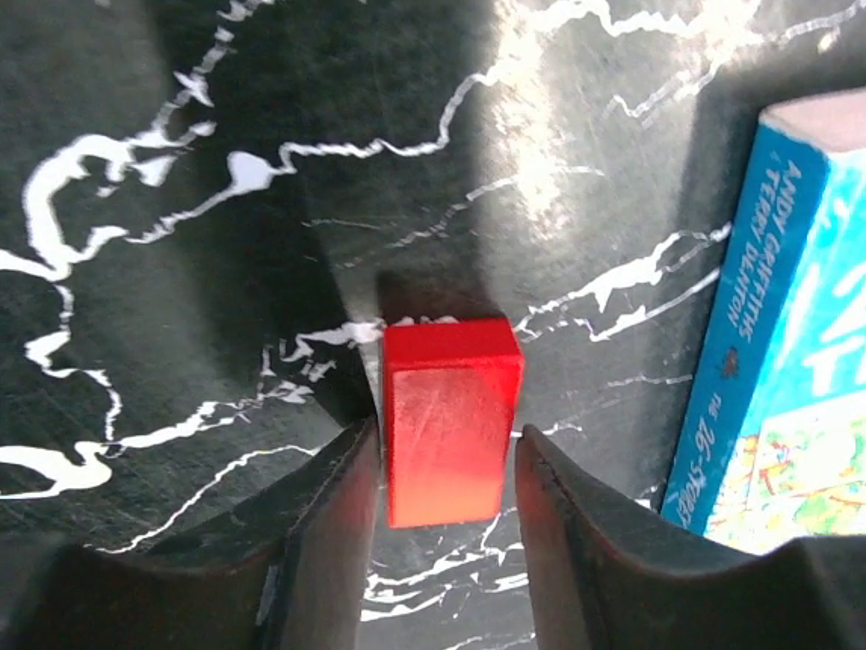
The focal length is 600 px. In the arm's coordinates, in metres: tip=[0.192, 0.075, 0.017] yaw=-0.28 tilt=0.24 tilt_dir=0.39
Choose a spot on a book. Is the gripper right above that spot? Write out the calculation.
Book: at (813, 433)
Going straight down, the gripper lands at: (444, 433)
Error right in the image ≈ 0.086 m
Error up in the image ≈ 0.005 m
Image right, in the arm's axes = (cos(yaw), sin(yaw)) = (cos(-0.28), sin(-0.28)) = (0.961, -0.276)
Image up, in the arm's axes = (-sin(yaw), cos(yaw)) = (0.276, 0.961)
Move = error right × image right + error up × image up = 0.086 × (0.961, -0.276) + 0.005 × (0.276, 0.961) = (0.084, -0.019) m
Goal = tip + move = (0.192, 0.075) + (0.084, -0.019) = (0.276, 0.056) m
Length of the move = √(0.084² + (-0.019)²) = 0.086 m
Lined up (within 0.02 m)? 0.086 ≥ 0.02, so no
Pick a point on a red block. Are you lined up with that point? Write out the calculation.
Red block: at (454, 375)
Going straight down, the gripper lands at: (444, 433)
Error right in the image ≈ 0.000 m
Error up in the image ≈ 0.029 m
Image right, in the arm's axes = (cos(yaw), sin(yaw)) = (cos(-0.28), sin(-0.28)) = (0.961, -0.276)
Image up, in the arm's axes = (-sin(yaw), cos(yaw)) = (0.276, 0.961)
Move = error right × image right + error up × image up = 0.000 × (0.961, -0.276) + 0.029 × (0.276, 0.961) = (0.008, 0.028) m
Goal = tip + move = (0.192, 0.075) + (0.008, 0.028) = (0.200, 0.103) m
Length of the move = √(0.008² + 0.028²) = 0.029 m
Lined up (within 0.02 m)? 0.029 ≥ 0.02, so no
